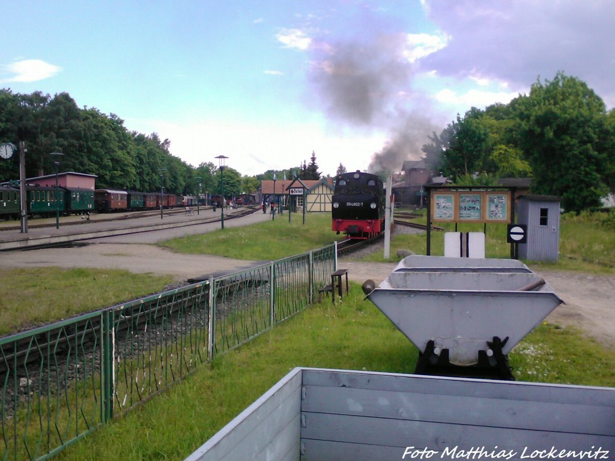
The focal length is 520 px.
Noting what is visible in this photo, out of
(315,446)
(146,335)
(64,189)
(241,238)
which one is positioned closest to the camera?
(315,446)

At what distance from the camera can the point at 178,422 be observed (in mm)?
4711

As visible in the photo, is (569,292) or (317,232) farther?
(317,232)

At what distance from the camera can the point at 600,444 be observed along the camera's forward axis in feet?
10.3

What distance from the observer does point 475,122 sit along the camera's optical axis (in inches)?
2152

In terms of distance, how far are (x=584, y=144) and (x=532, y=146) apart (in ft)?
12.1

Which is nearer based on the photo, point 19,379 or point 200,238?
point 19,379

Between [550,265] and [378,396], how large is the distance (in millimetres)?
14646

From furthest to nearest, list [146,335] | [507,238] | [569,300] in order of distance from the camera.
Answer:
[507,238]
[569,300]
[146,335]

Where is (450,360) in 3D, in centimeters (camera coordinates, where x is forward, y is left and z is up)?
(550, -152, -138)

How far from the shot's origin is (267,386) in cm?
567

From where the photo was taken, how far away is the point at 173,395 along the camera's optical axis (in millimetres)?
5402

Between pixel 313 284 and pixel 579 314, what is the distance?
519cm

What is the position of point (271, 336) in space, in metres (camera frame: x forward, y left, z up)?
(8.00, 0.55, -1.63)

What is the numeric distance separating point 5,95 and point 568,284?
6250 cm

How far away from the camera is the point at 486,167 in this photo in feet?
209

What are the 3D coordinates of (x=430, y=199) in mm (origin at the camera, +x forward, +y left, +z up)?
(14805, -3520, 882)

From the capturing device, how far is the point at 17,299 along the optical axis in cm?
1066

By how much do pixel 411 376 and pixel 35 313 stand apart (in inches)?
323

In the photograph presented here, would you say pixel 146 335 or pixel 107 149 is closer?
pixel 146 335

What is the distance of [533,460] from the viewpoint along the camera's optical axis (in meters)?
3.22

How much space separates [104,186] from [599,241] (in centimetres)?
6018

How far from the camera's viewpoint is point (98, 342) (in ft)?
27.3
